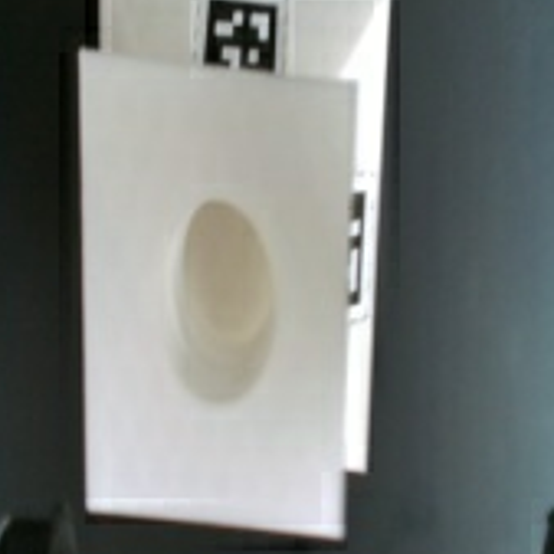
At what distance from the camera does the spot at (152, 217) appear? 10.6 cm or so.
Work out how far the spot at (470, 362) is from the camera's viewpoint. It's 17.5 cm away.
Would the spot at (526, 411) be more than 30 cm from the camera in this shot? Write 1 for yes and 0 for no. 0
ok so the spot at (37, 119) and the spot at (195, 355), which one is further away from the camera in this shot It would be the spot at (37, 119).
Need depth of the spot at (293, 286) from the camera. Maybe 10.7 cm.
How far is the spot at (473, 322) from me, looking through this camera? It's roughly 17.3 cm from the lens.
Length of the straight line joining the spot at (152, 217) and the spot at (526, 411)? That's roughly 13.4 cm.
